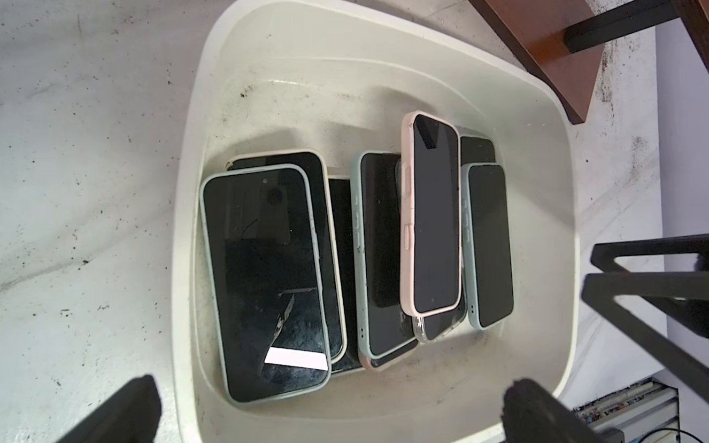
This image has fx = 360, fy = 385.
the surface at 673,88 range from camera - 65.7 centimetres
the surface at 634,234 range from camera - 60.8 centimetres
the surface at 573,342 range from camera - 36.3 centimetres
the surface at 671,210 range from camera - 66.9 centimetres
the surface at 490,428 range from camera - 29.8 centimetres
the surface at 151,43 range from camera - 23.4 centimetres
